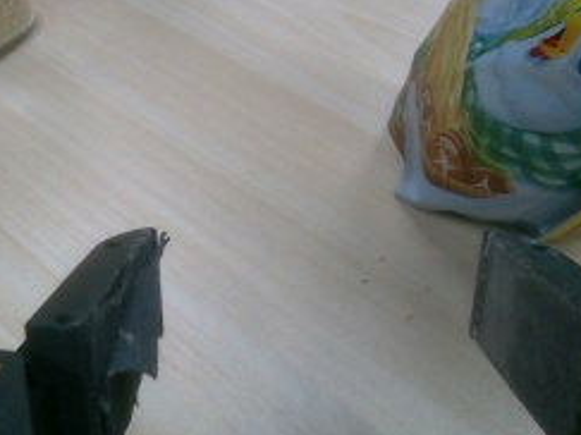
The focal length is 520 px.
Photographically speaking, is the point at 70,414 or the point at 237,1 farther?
the point at 237,1

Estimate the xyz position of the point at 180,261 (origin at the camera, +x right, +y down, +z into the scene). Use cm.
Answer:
(-3.4, 1.4, 15.8)

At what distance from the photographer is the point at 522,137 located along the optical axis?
0.433 ft

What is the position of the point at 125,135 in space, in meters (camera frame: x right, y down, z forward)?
(-0.060, -0.030, 0.187)

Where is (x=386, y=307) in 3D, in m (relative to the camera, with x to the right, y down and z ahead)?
(0.029, 0.027, 0.158)

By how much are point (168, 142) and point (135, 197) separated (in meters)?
0.027

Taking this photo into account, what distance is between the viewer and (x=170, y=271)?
0.512 ft

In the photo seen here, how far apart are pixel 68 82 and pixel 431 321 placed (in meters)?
0.160

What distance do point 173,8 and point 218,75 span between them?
52 millimetres

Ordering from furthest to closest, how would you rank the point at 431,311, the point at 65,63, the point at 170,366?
the point at 65,63 → the point at 431,311 → the point at 170,366

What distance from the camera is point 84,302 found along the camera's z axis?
65 mm

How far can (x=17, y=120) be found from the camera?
18.6 centimetres

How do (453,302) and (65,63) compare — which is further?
(65,63)

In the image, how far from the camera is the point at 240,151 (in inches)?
7.45

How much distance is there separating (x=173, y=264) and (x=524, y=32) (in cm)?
11.4

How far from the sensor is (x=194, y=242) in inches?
6.43

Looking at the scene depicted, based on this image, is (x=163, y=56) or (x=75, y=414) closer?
(x=75, y=414)

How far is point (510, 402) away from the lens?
0.145 m

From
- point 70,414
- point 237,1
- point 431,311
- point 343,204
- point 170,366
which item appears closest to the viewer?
point 70,414

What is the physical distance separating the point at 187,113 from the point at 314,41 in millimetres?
73

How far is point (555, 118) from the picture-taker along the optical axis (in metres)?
0.123

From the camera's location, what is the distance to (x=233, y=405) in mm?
134

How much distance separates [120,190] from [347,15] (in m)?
0.145
